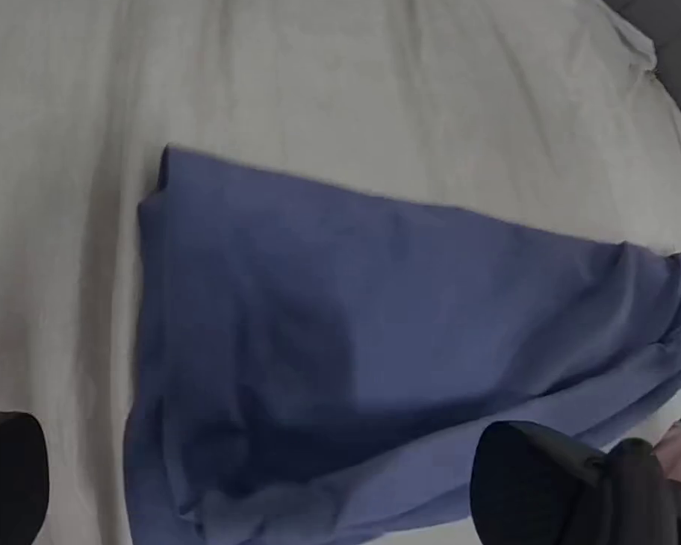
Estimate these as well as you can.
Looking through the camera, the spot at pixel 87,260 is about 0.138 meters away.
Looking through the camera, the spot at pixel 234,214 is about 0.171 meters away.
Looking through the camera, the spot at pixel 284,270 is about 0.175 meters away.
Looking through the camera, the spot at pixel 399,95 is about 0.257 meters away.
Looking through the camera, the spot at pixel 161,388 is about 0.137 meters away.
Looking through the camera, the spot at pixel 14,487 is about 0.064 meters away.
